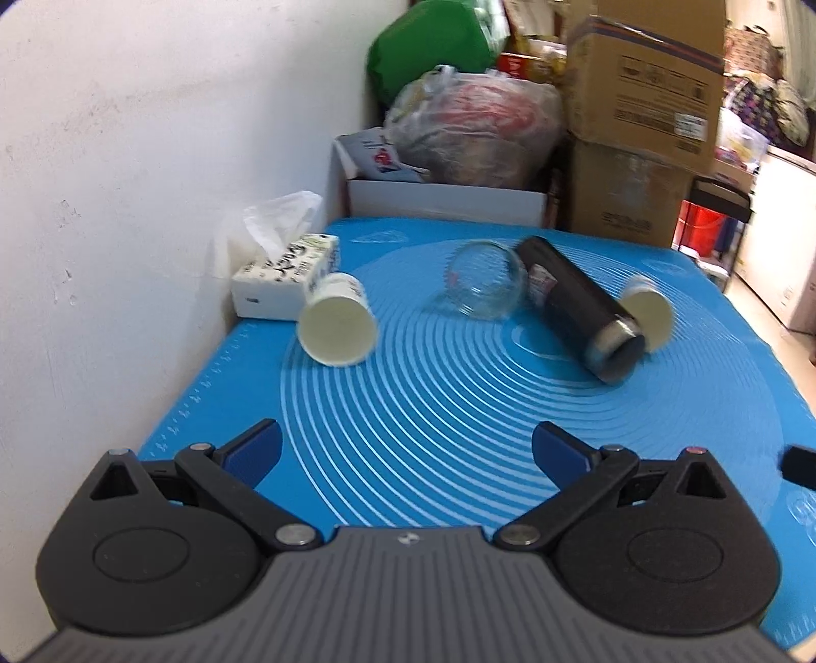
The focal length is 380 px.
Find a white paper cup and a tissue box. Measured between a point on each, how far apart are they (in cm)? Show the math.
White paper cup: pixel (337, 319), depth ≈ 31.8 cm
Tissue box: pixel (286, 281), depth ≈ 36.9 cm
Difference across the image ≈ 7.6 cm
Depth difference = 36.9 - 31.8 = 5.1 cm
Total distance = √(difference across the image² + depth difference²) = √(7.6² + 5.1²) = 9.2 cm
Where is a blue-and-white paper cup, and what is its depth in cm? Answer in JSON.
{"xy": [648, 311], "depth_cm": 32.5}
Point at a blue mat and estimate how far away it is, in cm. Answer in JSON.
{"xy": [434, 408], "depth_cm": 29.7}
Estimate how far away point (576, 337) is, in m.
0.317
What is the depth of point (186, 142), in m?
0.278
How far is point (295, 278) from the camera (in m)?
0.370
